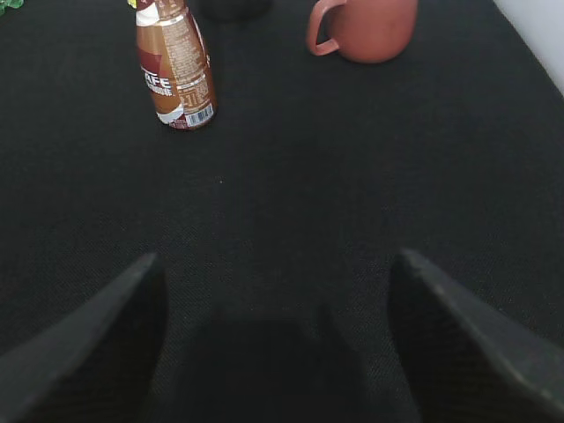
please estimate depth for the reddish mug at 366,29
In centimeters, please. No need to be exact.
33 centimeters, roughly.
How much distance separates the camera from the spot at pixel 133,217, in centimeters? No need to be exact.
The depth is 28 centimeters.
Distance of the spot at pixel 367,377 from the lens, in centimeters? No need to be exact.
Close to 21 centimeters.
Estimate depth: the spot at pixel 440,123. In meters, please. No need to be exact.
It's 0.31 meters away.
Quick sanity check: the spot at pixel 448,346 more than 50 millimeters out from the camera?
yes
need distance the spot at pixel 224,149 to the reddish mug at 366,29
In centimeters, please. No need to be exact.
Best guess: 14 centimeters.
